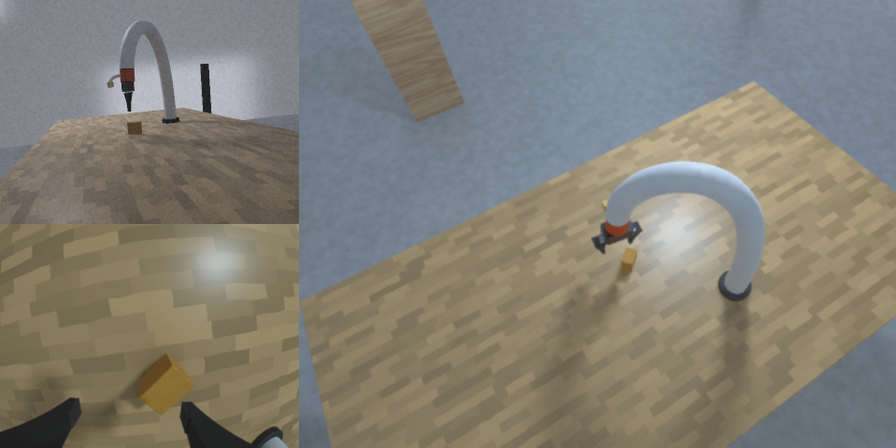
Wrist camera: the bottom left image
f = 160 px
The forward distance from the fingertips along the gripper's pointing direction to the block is 0.052 meters.
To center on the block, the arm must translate right.
